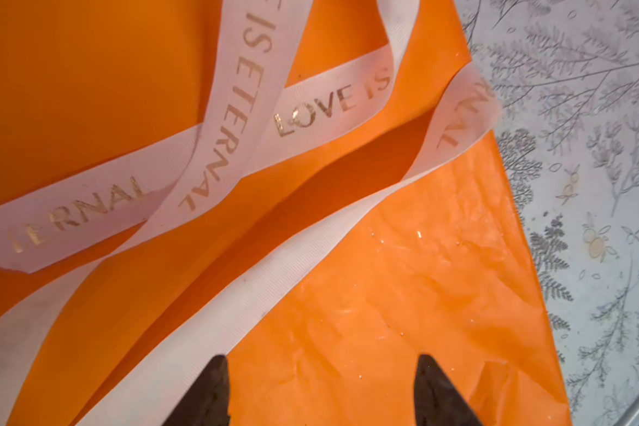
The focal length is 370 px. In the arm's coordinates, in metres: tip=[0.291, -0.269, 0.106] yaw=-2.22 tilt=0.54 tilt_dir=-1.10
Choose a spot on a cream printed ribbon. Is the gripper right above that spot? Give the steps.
Cream printed ribbon: pixel (264, 7)
Spot straight below the gripper: (283, 294)
Error right in the picture ≈ -0.013 m
Error up in the picture ≈ 0.095 m
Picture right, in the arm's axes = (cos(yaw), sin(yaw)) = (cos(-2.22), sin(-2.22)) = (-0.605, -0.797)
Picture up, in the arm's axes = (-sin(yaw), cos(yaw)) = (0.797, -0.605)
Move = error right * picture right + error up * picture up = -0.013 * (-0.605, -0.797) + 0.095 * (0.797, -0.605) = (0.084, -0.047) m
Target = tip + move = (0.291, -0.269) + (0.084, -0.047) = (0.375, -0.316) m
Distance to move = sqrt(0.084^2 + (-0.047)^2) = 0.096 m
Lined up (within 0.02 m)? 0.096 >= 0.02, so no
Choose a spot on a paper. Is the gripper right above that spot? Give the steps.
Paper: pixel (14, 19)
Spot straight below the gripper: (283, 294)
Error right in the picture ≈ -0.088 m
Error up in the picture ≈ 0.094 m
Picture right, in the arm's axes = (cos(yaw), sin(yaw)) = (cos(-2.22), sin(-2.22)) = (-0.605, -0.797)
Picture up, in the arm's axes = (-sin(yaw), cos(yaw)) = (0.797, -0.605)
Move = error right * picture right + error up * picture up = -0.088 * (-0.605, -0.797) + 0.094 * (0.797, -0.605) = (0.128, 0.013) m
Target = tip + move = (0.291, -0.269) + (0.128, 0.013) = (0.419, -0.256) m
Distance to move = sqrt(0.128^2 + 0.013^2) = 0.129 m
Lined up (within 0.02 m)? 0.129 >= 0.02, so no
